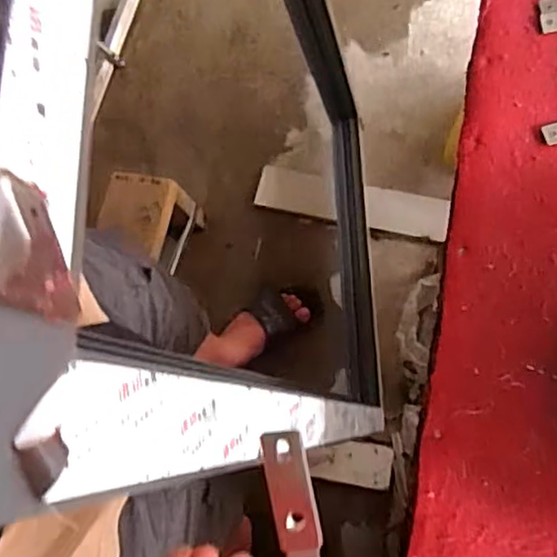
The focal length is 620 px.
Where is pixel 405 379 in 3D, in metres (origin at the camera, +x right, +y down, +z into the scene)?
(0.280, 0.217, 1.362)

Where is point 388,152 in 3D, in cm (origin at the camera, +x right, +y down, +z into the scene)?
(27.3, -31.3, 150.2)

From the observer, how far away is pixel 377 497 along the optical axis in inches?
52.78

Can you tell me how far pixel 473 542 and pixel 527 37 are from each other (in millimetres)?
490

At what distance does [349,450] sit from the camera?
1341 millimetres

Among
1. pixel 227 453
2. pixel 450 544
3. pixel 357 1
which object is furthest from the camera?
pixel 357 1

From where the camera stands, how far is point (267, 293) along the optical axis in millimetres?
1451

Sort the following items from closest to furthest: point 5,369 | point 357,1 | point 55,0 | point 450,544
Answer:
point 5,369
point 55,0
point 450,544
point 357,1

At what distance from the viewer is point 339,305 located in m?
1.416

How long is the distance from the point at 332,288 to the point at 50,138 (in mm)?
1241

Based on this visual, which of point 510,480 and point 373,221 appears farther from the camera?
point 373,221

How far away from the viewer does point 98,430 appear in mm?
223

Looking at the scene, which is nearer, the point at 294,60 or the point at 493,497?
the point at 493,497

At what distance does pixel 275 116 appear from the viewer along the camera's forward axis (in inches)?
64.36

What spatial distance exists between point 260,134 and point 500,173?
1092 mm

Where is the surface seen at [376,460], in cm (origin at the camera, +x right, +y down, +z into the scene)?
(20.8, 37.7, 133.0)

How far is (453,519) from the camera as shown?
52.8cm

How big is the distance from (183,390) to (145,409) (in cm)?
3.9

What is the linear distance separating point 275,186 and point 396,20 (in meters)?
0.562

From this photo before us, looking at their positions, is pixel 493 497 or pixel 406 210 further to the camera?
pixel 406 210

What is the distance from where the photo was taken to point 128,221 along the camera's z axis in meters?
1.304

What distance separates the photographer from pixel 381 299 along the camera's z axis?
1.404m

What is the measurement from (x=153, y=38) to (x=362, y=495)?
1267mm
